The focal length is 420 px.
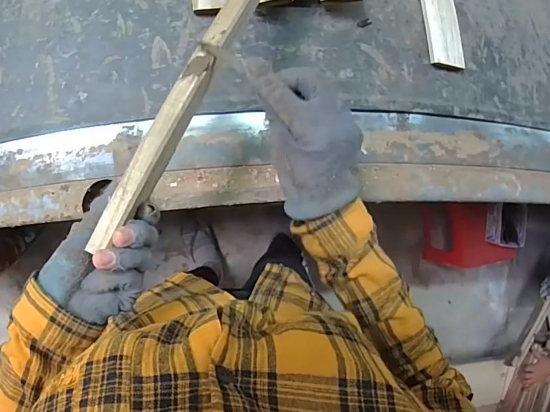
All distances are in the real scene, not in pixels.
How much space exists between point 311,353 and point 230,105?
1.062 feet

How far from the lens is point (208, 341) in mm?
217

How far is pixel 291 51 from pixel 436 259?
3.426 ft

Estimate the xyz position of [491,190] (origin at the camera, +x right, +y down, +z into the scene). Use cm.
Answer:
(30.9, -3.4, 52.6)

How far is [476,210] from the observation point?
1.105 meters

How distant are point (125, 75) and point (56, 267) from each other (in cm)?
26.8

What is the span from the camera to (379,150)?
1.609ft

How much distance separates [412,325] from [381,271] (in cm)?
6.0

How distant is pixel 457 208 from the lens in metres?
1.096

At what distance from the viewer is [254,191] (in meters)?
0.462

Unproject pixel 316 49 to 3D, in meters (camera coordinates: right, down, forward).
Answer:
(0.060, -0.188, 0.477)

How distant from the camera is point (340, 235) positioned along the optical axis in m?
0.340

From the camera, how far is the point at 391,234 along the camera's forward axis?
4.672ft

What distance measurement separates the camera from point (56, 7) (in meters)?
0.431

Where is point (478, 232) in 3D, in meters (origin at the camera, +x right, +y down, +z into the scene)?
(0.616, 0.049, 1.127)

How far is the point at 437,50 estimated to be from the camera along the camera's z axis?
478 mm
